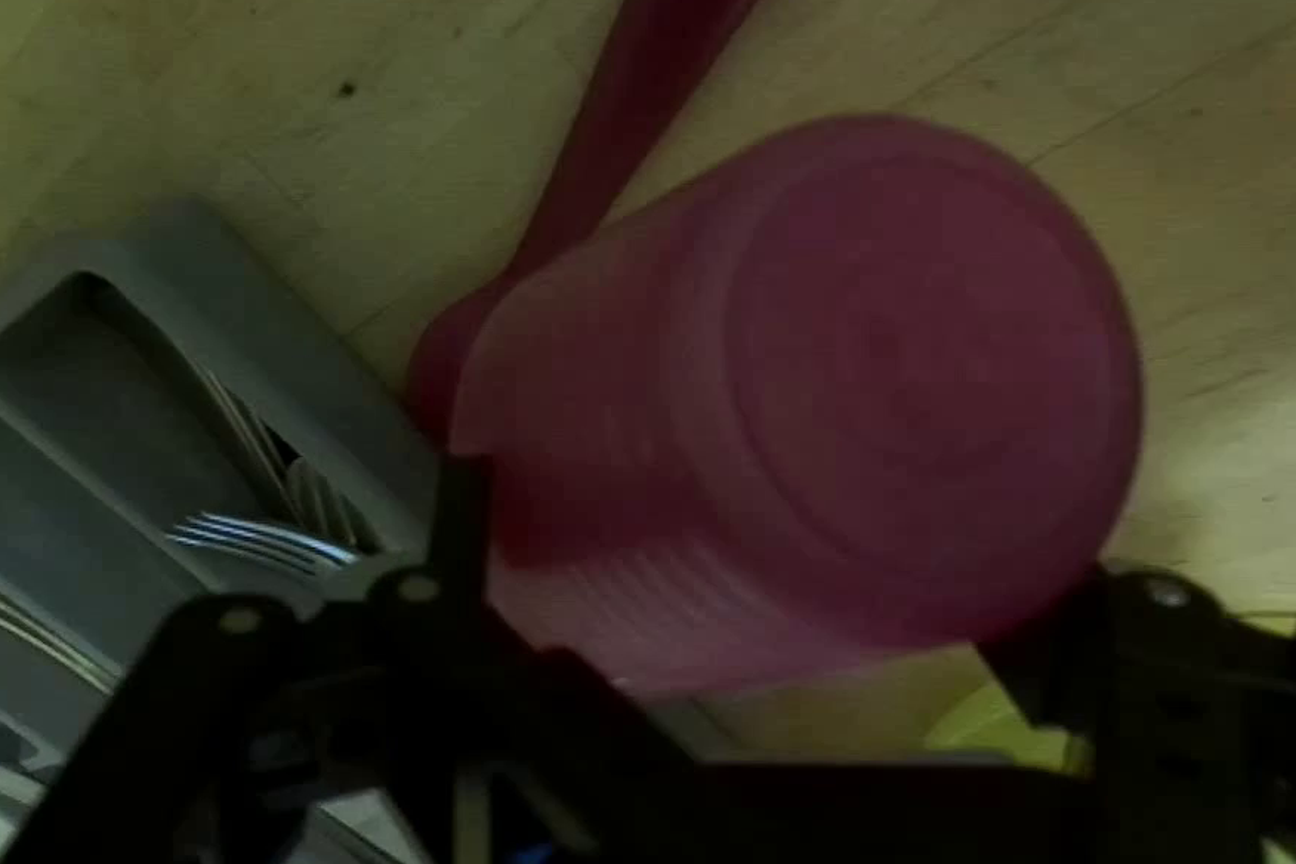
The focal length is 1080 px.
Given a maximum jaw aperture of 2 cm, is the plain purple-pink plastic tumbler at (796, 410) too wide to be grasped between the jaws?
Yes.

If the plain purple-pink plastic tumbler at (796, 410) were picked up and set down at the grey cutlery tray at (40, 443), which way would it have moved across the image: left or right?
left

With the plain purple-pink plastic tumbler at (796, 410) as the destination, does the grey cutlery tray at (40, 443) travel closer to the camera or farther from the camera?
closer

